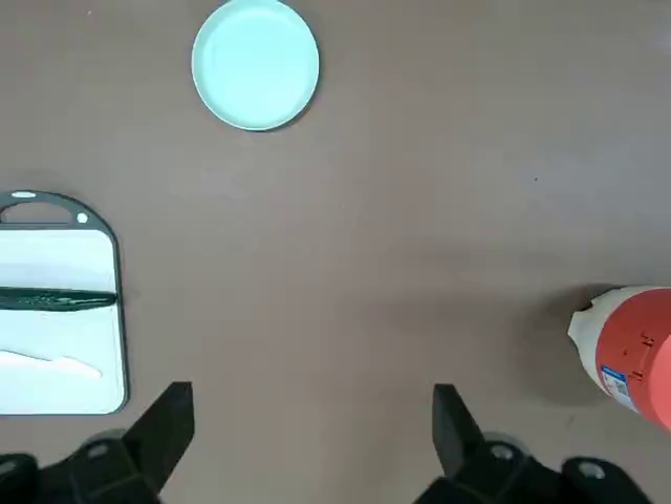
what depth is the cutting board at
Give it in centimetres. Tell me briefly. About 64.9 centimetres.
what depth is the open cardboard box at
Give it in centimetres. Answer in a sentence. The camera can't see the open cardboard box from here.
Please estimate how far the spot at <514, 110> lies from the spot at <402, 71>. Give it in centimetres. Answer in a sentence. That's roughly 17.8 centimetres.
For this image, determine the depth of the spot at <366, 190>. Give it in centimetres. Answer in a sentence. The camera is 62.3 centimetres from the spot at <366, 190>.
